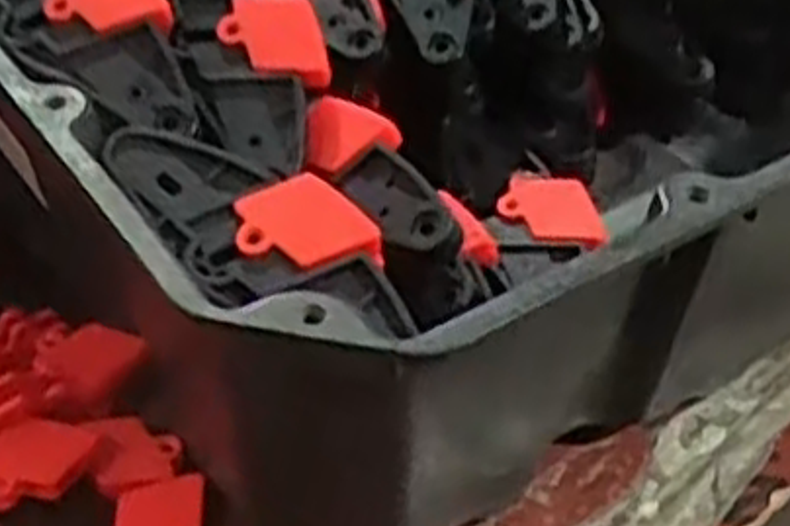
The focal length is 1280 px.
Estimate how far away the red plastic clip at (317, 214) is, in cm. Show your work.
Edges: (234, 239), (381, 232)
Physical size ≈ 4.4 cm
Size in pixels = sqrt((381 - 234)^2 + (239 - 232)^2) = 147 px
Depth = focal length * physical size / size in pixels = 1280 * 4.4 / 147 = 38.3 cm
